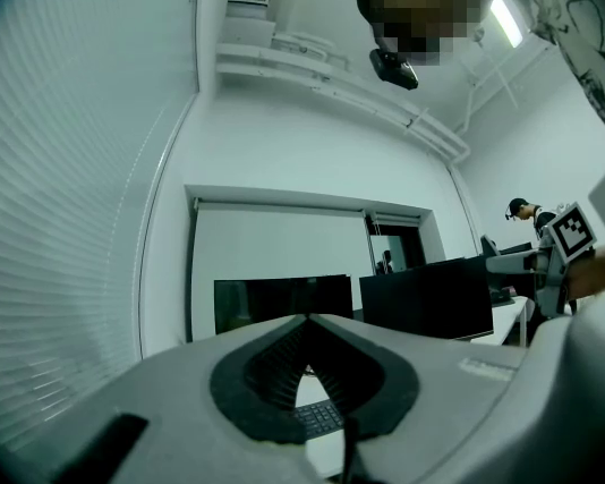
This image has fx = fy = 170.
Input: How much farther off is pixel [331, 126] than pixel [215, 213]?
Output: 39.0 cm
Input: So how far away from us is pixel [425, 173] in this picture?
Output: 170.9 cm
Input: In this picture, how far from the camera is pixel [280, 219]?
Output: 113.0 cm
